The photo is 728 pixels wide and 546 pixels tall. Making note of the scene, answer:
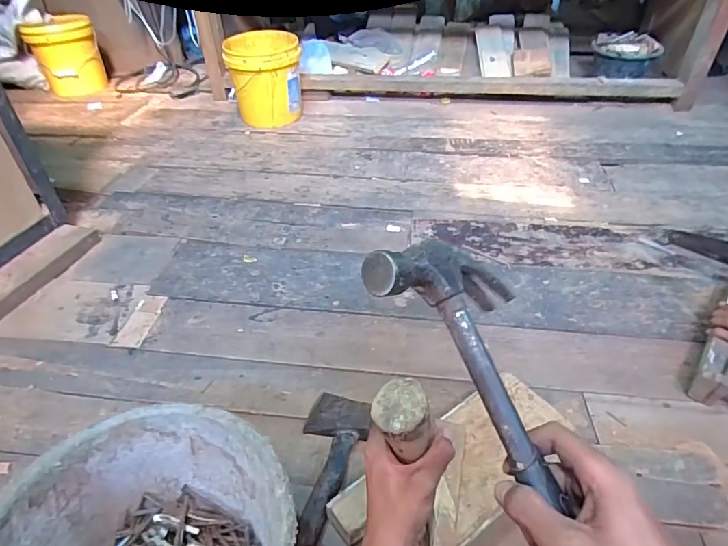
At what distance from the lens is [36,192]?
103.4cm

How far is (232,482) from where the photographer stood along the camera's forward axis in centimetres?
56.0

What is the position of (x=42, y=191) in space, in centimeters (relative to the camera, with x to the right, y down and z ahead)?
(-71.3, -18.0, 104.0)

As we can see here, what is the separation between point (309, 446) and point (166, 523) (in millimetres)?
226

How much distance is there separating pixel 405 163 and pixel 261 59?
0.56m

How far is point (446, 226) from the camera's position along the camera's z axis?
1178 mm

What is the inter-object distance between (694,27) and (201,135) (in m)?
1.75

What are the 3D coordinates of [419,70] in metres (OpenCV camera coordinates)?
(0.219, -0.795, 1.846)

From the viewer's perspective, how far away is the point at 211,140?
1.57 metres

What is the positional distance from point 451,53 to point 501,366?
161.8cm

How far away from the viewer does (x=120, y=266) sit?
3.418 feet

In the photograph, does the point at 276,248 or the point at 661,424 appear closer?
the point at 661,424

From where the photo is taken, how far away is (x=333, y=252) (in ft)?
3.54

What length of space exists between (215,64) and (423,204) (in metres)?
1.04

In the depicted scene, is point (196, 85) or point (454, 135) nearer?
point (454, 135)

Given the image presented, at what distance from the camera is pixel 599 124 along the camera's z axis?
5.452 ft

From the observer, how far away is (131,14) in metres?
1.84

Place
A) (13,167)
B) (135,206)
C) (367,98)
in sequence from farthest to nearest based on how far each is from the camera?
(367,98) > (135,206) > (13,167)

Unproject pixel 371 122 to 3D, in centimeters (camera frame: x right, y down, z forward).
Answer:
(2.6, -54.3, 168.9)

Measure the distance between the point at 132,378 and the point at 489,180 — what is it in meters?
1.04

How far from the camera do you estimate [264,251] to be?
3.583 feet

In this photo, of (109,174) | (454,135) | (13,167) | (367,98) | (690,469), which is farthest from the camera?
(367,98)
